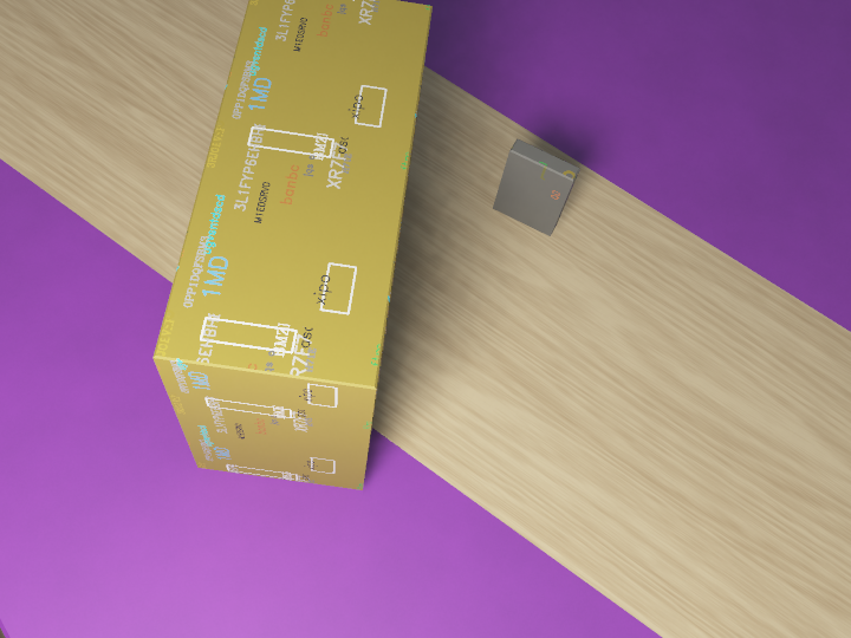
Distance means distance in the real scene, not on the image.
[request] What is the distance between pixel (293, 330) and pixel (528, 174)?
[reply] 20 cm
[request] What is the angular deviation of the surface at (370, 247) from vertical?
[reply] 90 deg
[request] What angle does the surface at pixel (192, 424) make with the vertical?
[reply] 0 deg
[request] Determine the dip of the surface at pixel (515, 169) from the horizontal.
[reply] 90 deg
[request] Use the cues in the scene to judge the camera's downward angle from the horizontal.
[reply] 63 deg
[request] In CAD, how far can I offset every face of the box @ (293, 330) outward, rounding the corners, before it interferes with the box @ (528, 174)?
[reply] 5 cm
